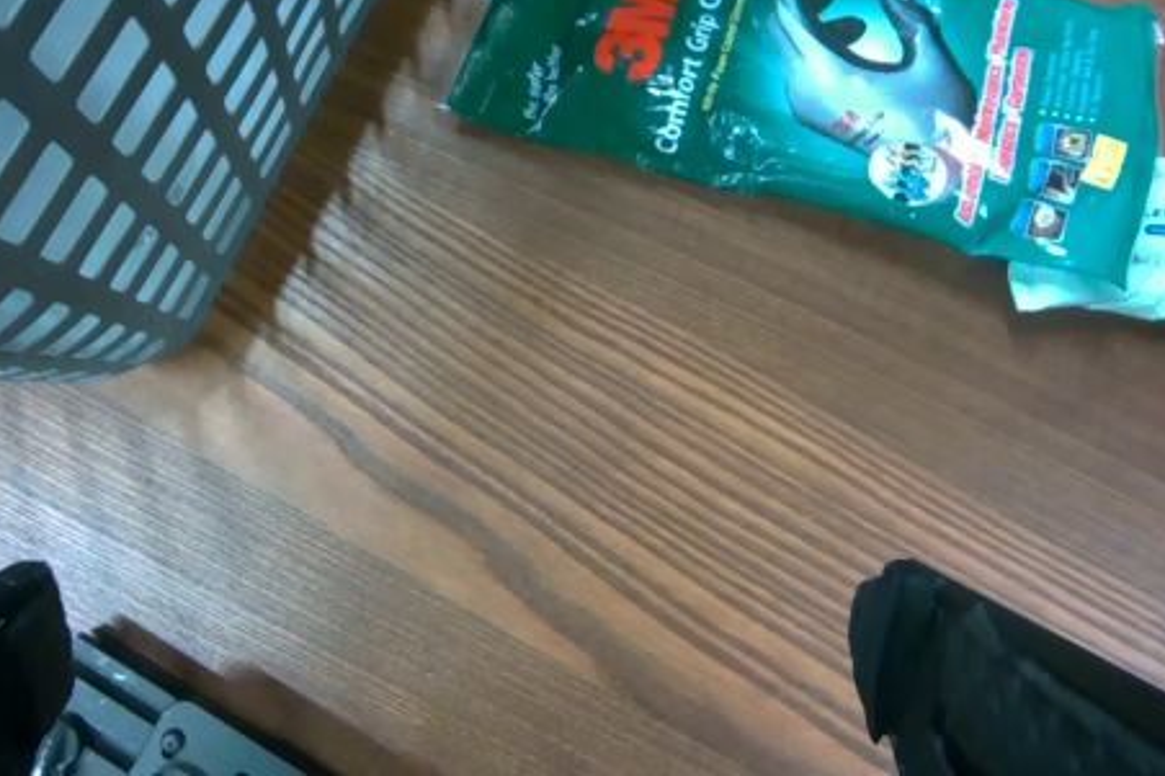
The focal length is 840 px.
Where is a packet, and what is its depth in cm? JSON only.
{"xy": [921, 101], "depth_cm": 37.1}
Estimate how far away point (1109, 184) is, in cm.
34.7
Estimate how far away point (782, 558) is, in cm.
35.7
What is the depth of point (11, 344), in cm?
23.7
